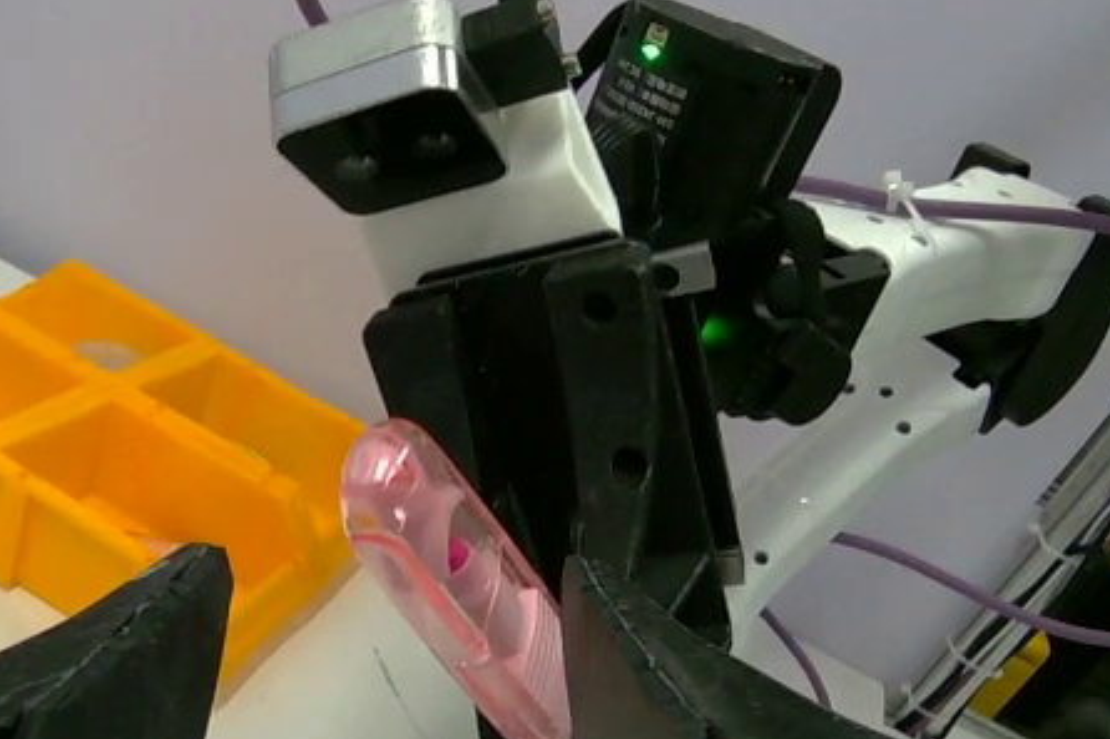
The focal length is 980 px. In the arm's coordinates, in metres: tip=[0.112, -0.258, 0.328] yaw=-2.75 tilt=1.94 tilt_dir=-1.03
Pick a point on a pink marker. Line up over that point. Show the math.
Pink marker: pixel (424, 533)
Going straight down, the gripper lands at: (388, 575)
Error right in the image ≈ 0.002 m
Error up in the image ≈ -0.002 m
Image right, in the arm's axes = (cos(yaw), sin(yaw)) = (cos(-2.75), sin(-2.75)) = (-0.924, -0.382)
Image up, in the arm's axes = (-sin(yaw), cos(yaw)) = (0.382, -0.924)
Move = error right × image right + error up × image up = 0.002 × (-0.924, -0.382) + (-0.002) × (0.382, -0.924) = (-0.003, 0.001) m
Goal = tip + move = (0.112, -0.258) + (-0.003, 0.001) = (0.109, -0.257) m
Distance to move = √((-0.003)² + 0.001²) = 0.003 m
Lined up before the move (within 0.02 m)? 0.003 < 0.02, so yes
